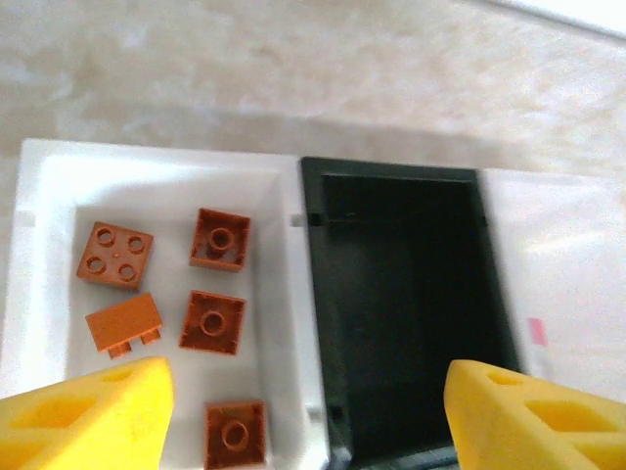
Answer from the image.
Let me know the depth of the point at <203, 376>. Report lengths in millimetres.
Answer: 225 millimetres
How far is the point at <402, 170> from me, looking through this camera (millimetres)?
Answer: 220 millimetres
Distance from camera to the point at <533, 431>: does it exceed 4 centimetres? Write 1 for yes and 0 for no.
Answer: 1
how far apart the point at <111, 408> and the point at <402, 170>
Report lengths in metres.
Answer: 0.190 metres
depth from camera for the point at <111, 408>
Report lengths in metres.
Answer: 0.066 metres
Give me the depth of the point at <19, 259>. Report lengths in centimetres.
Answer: 14.5 centimetres
